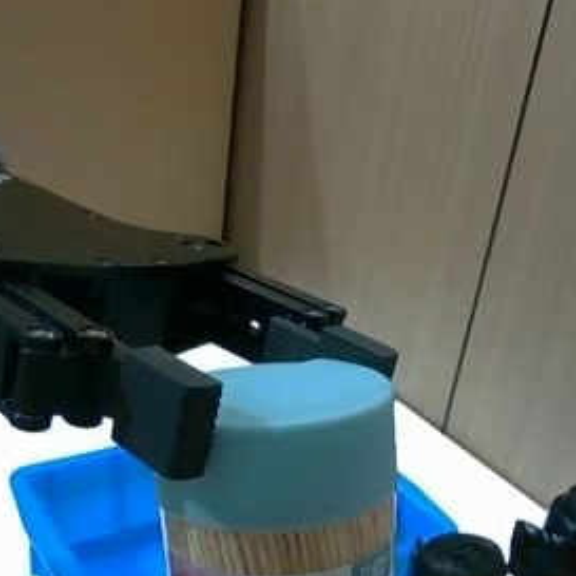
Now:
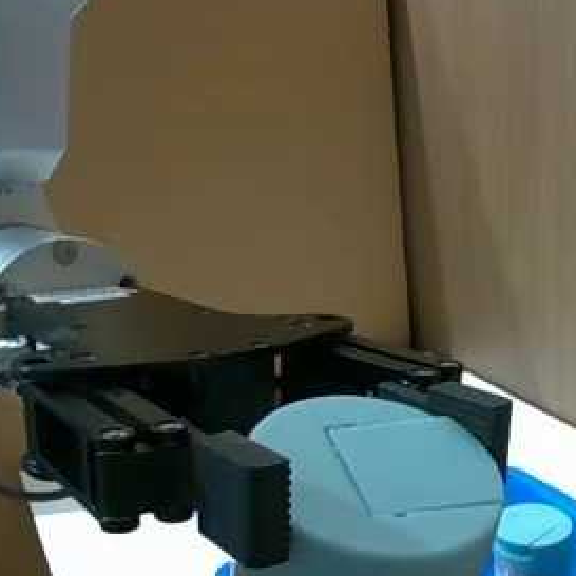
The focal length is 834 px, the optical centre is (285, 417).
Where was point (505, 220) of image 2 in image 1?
[332, 165]
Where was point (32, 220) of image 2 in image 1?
out of view
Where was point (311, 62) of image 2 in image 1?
out of view
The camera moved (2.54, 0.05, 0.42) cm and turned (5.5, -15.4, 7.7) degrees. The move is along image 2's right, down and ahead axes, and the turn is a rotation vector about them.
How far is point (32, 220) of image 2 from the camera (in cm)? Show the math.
Match in image 1: out of view, so can't triangulate
Depth ≈ 29.8 cm
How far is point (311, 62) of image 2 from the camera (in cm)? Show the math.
Match in image 1: out of view, so can't triangulate
Depth ≈ 84.9 cm
